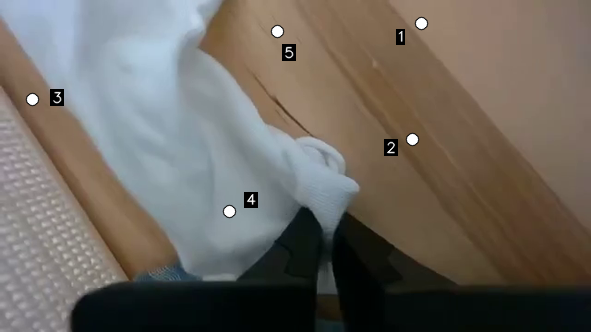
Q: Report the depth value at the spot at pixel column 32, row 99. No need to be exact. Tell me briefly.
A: Around 0.12 meters.
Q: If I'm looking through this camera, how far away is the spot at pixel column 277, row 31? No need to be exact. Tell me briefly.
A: Depth: 0.09 meters.
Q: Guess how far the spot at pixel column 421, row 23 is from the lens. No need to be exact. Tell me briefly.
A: Somewhere near 0.08 meters.
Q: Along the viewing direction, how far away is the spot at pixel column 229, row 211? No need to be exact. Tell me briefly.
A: Somewhere near 0.11 meters.
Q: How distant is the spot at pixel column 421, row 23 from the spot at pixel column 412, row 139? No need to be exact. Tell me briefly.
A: 0.03 meters or so.
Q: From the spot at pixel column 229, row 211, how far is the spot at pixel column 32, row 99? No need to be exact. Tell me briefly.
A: approx 0.09 meters
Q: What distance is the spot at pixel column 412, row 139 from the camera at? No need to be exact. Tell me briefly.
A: I'd say 0.09 meters.
